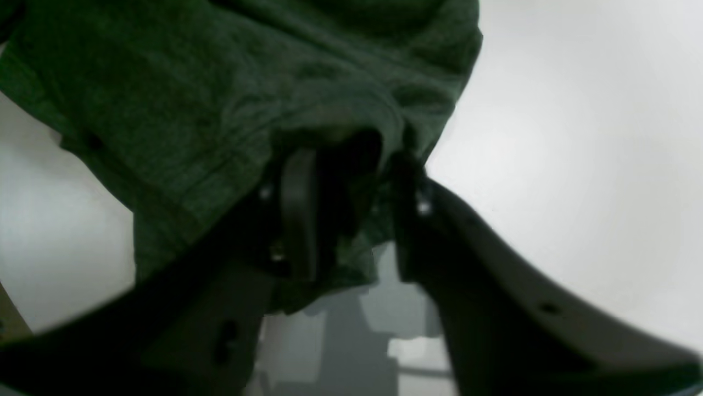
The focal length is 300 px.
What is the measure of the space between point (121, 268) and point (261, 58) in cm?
14.0

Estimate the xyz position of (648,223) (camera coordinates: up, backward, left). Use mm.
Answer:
(-10, -118, -118)

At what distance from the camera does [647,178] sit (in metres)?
0.12

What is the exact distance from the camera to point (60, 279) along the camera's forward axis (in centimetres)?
17.4

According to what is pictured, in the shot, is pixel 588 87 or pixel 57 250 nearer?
pixel 588 87

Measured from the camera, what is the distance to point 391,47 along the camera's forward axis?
0.378 ft

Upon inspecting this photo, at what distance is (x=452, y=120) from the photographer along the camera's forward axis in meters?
0.13

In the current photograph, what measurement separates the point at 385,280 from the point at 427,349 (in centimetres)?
3.8

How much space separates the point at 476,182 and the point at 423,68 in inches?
2.03

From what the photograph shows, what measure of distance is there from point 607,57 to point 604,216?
62 millimetres

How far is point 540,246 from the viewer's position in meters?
0.13

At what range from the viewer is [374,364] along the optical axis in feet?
0.48

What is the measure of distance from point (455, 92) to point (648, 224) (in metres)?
0.09

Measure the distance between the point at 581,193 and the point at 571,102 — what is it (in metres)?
0.04

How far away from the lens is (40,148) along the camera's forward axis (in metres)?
0.17

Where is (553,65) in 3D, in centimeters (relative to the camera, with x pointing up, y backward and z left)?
(5.2, -11.8, -8.0)

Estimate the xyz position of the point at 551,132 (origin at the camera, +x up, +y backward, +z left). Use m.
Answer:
(0.026, -0.121, -0.080)

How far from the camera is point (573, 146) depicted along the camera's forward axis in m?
0.12

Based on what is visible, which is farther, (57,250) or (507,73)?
(57,250)

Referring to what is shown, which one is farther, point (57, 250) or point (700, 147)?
point (57, 250)

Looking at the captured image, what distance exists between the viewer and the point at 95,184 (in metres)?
0.16
